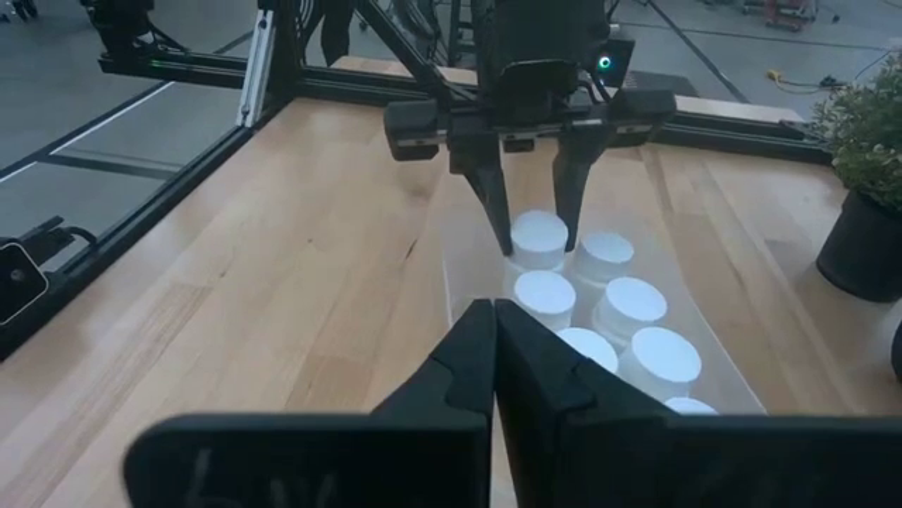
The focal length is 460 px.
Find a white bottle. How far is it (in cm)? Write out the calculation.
Location: (540, 227)
Endpoints: (513, 252), (563, 259)
Size in pixels = √((563 - 513)² + (259 - 252)²) = 50 px
Actual size ≈ 3.2 cm
Depth = focal length · actual size / size in pixels = 460 · 3.2 / 50 = 29.4 cm
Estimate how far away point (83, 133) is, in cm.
223.0
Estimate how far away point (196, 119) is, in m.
2.426
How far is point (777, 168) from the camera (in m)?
0.573
